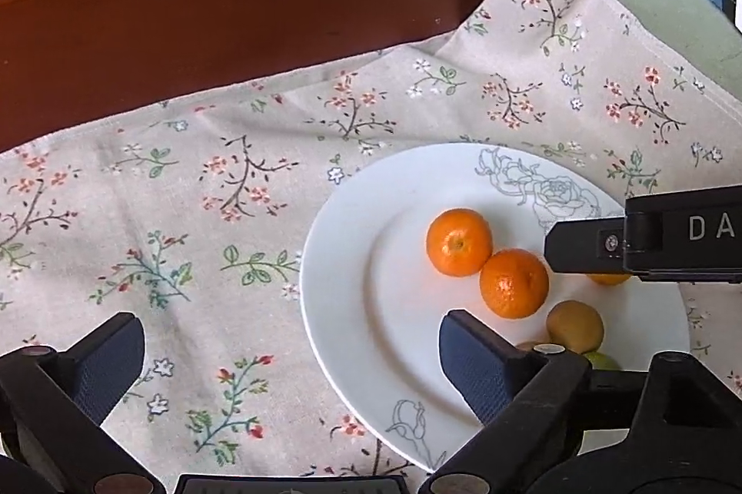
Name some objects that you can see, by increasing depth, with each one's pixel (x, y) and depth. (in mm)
brown round fruit: [577, 326], 229 mm
orange fruit: [514, 283], 246 mm
white plate: [374, 303], 260 mm
orange fruit: [458, 242], 268 mm

